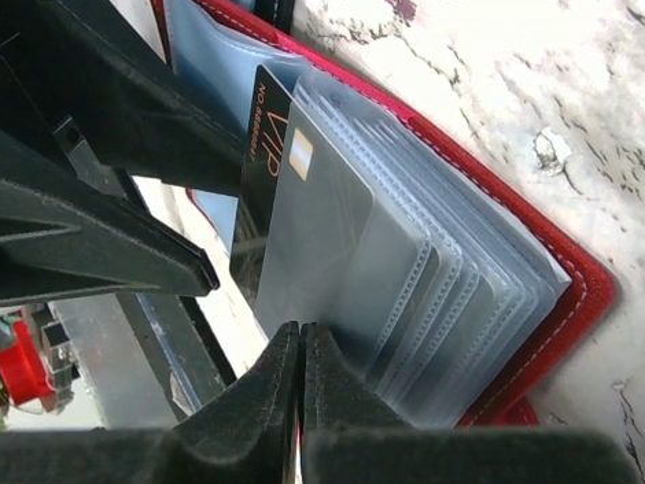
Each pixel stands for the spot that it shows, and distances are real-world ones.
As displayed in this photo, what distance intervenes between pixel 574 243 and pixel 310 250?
2.59 inches

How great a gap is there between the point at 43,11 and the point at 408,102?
108 mm

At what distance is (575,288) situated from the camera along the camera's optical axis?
0.333ft

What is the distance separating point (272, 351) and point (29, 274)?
3.48 inches

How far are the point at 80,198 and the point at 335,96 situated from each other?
0.067m

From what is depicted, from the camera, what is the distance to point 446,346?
11.4 centimetres

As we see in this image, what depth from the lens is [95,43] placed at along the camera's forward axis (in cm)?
15.6

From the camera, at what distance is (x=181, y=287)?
5.77 inches

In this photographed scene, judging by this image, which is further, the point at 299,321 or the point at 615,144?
the point at 299,321

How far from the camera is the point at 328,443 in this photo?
33 millimetres

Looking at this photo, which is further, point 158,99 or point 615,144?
point 158,99

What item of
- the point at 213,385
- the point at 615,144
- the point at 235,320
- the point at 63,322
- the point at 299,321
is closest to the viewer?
the point at 615,144

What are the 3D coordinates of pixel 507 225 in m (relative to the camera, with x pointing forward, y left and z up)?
(0.108, -0.037, 0.003)

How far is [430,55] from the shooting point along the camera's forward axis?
0.117 m

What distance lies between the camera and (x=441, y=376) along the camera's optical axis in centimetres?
12.0

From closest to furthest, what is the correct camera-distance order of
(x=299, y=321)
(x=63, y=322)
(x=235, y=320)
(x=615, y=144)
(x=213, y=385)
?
(x=615, y=144), (x=299, y=321), (x=235, y=320), (x=213, y=385), (x=63, y=322)

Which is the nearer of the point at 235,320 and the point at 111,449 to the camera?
the point at 111,449

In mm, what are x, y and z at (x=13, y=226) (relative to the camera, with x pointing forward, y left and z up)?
(143, 82, 4)

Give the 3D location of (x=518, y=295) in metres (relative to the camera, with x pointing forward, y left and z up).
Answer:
(0.098, -0.036, -0.010)

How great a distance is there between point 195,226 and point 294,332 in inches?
5.28

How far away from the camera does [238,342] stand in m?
0.260

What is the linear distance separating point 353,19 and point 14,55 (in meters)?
0.110

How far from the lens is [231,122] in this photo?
16.2 centimetres
